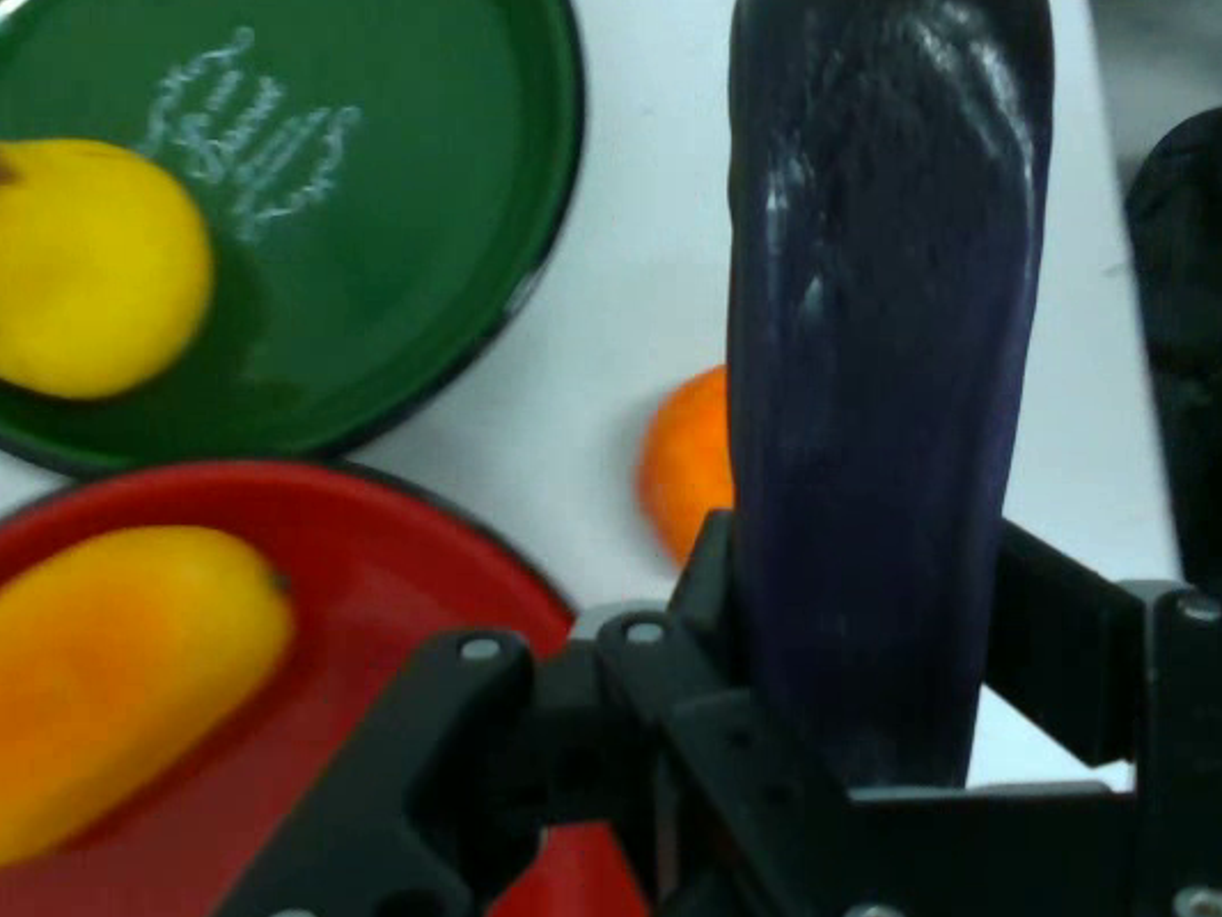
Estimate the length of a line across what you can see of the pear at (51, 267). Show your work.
Physical size ≈ 6.3 cm
Edges: (51, 140), (51, 397)
Apparent size = 397 - 140 = 257 px
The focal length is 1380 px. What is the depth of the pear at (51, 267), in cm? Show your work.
Depth = focal length × physical size / apparent size = 1380 × 6.3 / 257 = 33.8 cm
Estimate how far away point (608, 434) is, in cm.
38.8
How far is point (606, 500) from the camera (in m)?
0.39
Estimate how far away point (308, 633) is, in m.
0.38
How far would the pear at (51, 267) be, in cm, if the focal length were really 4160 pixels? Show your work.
Depth = focal length × physical size / apparent size = 4160 × 6.3 / 257 = 102.0 cm
